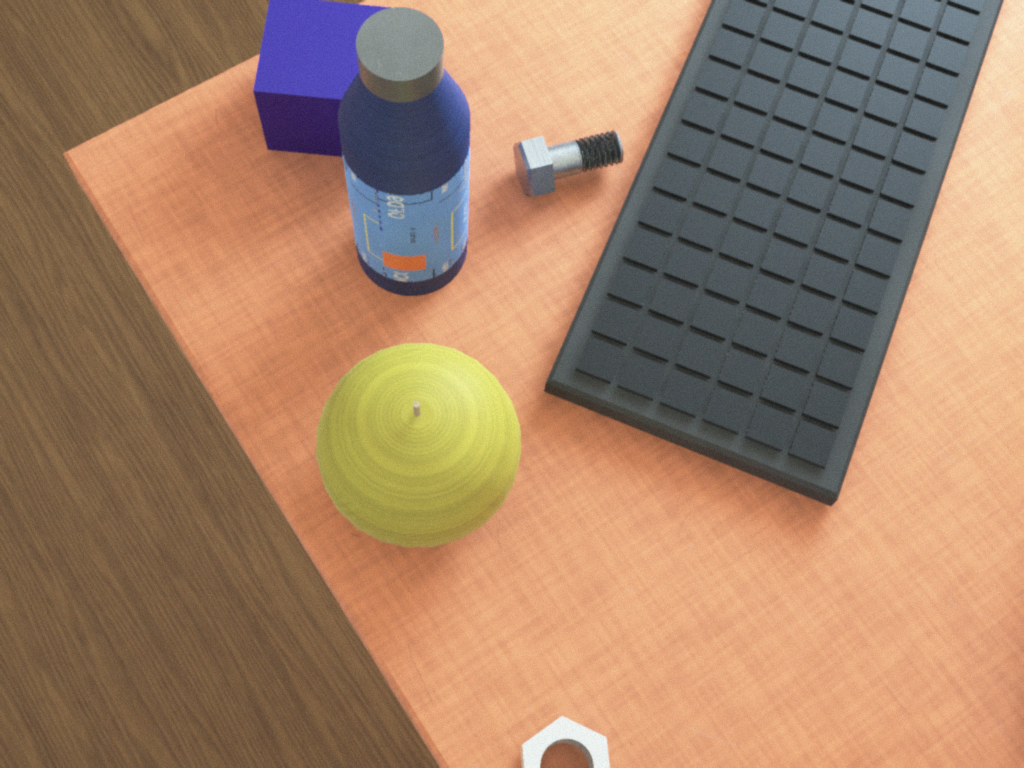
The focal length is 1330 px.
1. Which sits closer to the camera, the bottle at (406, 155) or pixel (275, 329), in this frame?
the bottle at (406, 155)
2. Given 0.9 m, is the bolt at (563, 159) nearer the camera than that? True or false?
true
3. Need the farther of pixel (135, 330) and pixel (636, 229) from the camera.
pixel (135, 330)
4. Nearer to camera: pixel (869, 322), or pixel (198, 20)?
pixel (869, 322)
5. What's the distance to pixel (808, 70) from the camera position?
0.62 m
